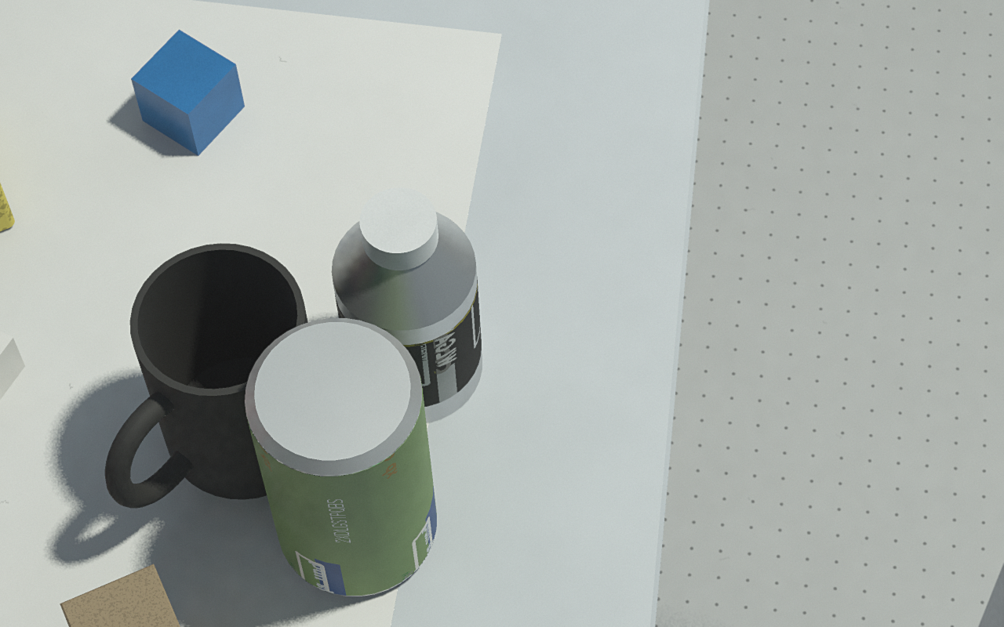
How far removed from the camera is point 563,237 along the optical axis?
104.9cm

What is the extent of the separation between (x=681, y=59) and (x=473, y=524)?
0.831ft

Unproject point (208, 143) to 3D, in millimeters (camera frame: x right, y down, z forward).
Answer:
(-134, -77, 1076)

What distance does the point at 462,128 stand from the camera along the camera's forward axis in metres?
1.079

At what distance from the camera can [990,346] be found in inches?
80.99

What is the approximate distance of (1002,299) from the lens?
2080mm

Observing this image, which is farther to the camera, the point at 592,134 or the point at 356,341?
the point at 592,134

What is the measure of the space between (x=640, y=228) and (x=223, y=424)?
0.225 meters

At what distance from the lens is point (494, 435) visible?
1.001 metres

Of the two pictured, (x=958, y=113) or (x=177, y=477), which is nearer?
(x=177, y=477)

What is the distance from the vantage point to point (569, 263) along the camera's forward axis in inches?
41.03

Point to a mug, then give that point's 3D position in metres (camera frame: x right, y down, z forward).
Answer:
(202, 346), at (-0.126, 0.014, 0.999)

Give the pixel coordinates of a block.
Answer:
[188,92]

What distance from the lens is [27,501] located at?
99.1 centimetres

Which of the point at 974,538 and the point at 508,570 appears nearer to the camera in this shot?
the point at 508,570

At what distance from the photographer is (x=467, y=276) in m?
0.941

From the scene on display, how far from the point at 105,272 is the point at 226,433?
0.473 feet

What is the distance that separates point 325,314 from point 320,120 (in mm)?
103

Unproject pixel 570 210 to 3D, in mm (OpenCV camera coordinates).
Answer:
(31, -46, 1056)
